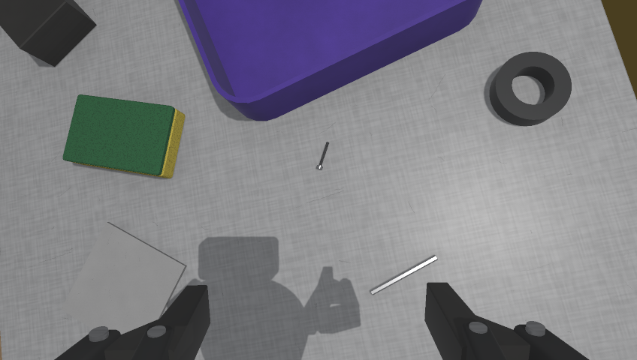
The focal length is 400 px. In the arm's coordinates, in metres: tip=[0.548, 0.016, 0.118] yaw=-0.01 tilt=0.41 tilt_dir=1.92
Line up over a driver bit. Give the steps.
Driver bit: at (403, 274)
Going straight down, the gripper lands at: (353, 262)
Offset right in the image ≈ 0.041 m
Offset up in the image ≈ -0.009 m
Image right, in the arm's axes = (cos(yaw), sin(yaw)) = (cos(-0.01), sin(-0.01)) = (1.000, -0.010)
Image up, in the arm's axes = (-sin(yaw), cos(yaw)) = (0.010, 1.000)
Move = offset right × image right + offset up × image up = 0.041 × (1.000, -0.010) + (-0.009) × (0.010, 1.000) = (0.041, -0.009) m
Target = tip + move = (0.548, 0.016) + (0.041, -0.009) = (0.589, 0.007) m
Distance to move = √(0.041² + (-0.009)²) = 0.042 m
Lined up before moving (within 0.02 m)? 0.042 ≥ 0.02, so no
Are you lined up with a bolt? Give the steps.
Bolt: at (322, 157)
Going straight down, the gripper lands at: (353, 262)
Offset right in the image ≈ -0.026 m
Offset up in the image ≈ 0.092 m
Image right, in the arm's axes = (cos(yaw), sin(yaw)) = (cos(-0.01), sin(-0.01)) = (1.000, -0.010)
Image up, in the arm's axes = (-sin(yaw), cos(yaw)) = (0.010, 1.000)
Move = offset right × image right + offset up × image up = -0.026 × (1.000, -0.010) + 0.092 × (0.010, 1.000) = (-0.025, 0.092) m
Target = tip + move = (0.548, 0.016) + (-0.025, 0.092) = (0.523, 0.108) m
Distance to move = √((-0.025)² + 0.092²) = 0.095 m
Lined up (within 0.02 m)? 0.095 ≥ 0.02, so no
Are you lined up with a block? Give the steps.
Block: at (45, 26)
Going straight down, the gripper lands at: (353, 262)
Offset right in the image ≈ -0.280 m
Offset up in the image ≈ 0.218 m
Image right, in the arm's axes = (cos(yaw), sin(yaw)) = (cos(-0.01), sin(-0.01)) = (1.000, -0.010)
Image up, in the arm's axes = (-sin(yaw), cos(yaw)) = (0.010, 1.000)
Move = offset right × image right + offset up × image up = -0.280 × (1.000, -0.010) + 0.218 × (0.010, 1.000) = (-0.278, 0.221) m
Target = tip + move = (0.548, 0.016) + (-0.278, 0.221) = (0.270, 0.237) m
Distance to move = √((-0.278)² + 0.221²) = 0.355 m
Lined up (within 0.02 m)? 0.355 ≥ 0.02, so no
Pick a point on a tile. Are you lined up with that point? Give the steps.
Tile: at (122, 283)
Going straight down, the gripper lands at: (353, 262)
Offset right in the image ≈ -0.211 m
Offset up in the image ≈ -0.018 m
Image right, in the arm's axes = (cos(yaw), sin(yaw)) = (cos(-0.01), sin(-0.01)) = (1.000, -0.010)
Image up, in the arm's axes = (-sin(yaw), cos(yaw)) = (0.010, 1.000)
Move = offset right × image right + offset up × image up = -0.211 × (1.000, -0.010) + (-0.018) × (0.010, 1.000) = (-0.211, -0.016) m
Target = tip + move = (0.548, 0.016) + (-0.211, -0.016) = (0.337, 0.000) m
Distance to move = √((-0.211)² + (-0.016)²) = 0.212 m
Lined up (within 0.02 m)? 0.212 ≥ 0.02, so no
